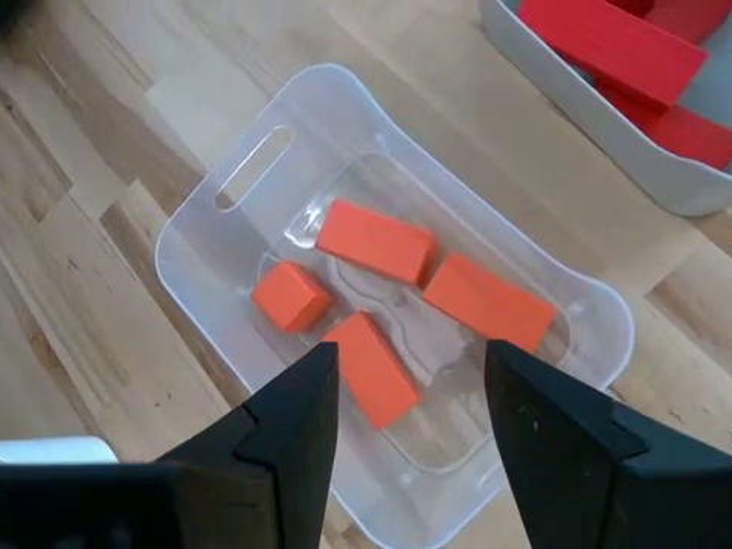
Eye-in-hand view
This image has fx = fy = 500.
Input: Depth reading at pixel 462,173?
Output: About 29.9cm.
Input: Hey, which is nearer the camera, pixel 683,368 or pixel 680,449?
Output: Pixel 680,449.
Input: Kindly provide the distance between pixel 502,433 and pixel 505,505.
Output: About 20.3cm.
